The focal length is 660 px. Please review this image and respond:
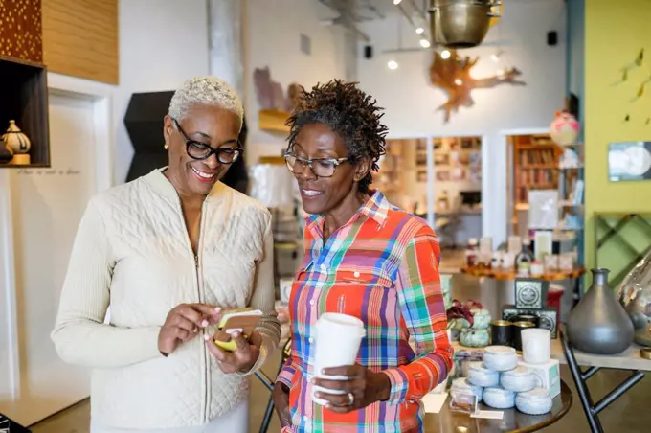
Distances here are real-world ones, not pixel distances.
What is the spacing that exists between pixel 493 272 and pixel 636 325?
3.57 m

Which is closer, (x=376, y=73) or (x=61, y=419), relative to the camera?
(x=61, y=419)

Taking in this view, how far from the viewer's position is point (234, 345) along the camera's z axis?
1622mm

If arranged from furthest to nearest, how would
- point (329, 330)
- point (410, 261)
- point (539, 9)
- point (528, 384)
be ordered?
point (539, 9) → point (528, 384) → point (410, 261) → point (329, 330)

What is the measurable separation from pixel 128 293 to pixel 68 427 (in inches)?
131

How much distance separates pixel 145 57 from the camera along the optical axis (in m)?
5.79

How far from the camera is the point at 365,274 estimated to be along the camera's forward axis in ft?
5.20

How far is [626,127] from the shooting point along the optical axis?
7164mm

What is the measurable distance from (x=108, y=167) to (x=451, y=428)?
390 centimetres

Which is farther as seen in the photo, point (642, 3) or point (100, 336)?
point (642, 3)

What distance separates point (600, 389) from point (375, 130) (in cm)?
450

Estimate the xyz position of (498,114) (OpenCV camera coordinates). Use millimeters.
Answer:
(2788, -1645, 10648)

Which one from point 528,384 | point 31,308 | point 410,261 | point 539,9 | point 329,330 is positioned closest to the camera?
point 329,330

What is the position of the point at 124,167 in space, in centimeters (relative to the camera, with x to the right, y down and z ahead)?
(-167, -41, 550)

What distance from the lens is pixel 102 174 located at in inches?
208

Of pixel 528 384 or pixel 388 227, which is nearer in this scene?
pixel 388 227

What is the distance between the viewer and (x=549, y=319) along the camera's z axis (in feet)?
9.88

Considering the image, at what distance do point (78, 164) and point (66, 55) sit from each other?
0.84 meters

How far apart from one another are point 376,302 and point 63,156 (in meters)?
4.06

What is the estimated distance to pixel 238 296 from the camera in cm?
182

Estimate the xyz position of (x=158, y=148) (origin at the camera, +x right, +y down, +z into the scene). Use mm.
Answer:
(-1365, -551, 5391)

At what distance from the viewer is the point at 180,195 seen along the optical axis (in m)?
1.84

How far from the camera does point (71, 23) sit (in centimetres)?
484
